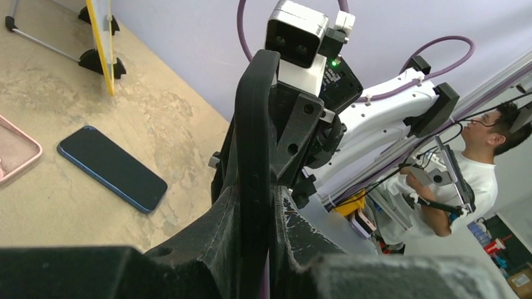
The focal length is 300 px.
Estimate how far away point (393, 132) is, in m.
0.506
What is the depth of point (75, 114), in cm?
43.1
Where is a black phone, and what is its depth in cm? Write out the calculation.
Pixel: (87, 148)
Edge pixels: (70, 136), (160, 200)
Apparent size = √((160 − 70)² + (200 − 136)²) = 110 px
Physical size ≈ 14.7 cm
Depth = focal length × physical size / apparent size = 300 × 14.7 / 110 = 40.1 cm
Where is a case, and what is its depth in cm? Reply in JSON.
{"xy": [7, 150], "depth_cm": 32.5}
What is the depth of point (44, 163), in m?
0.351
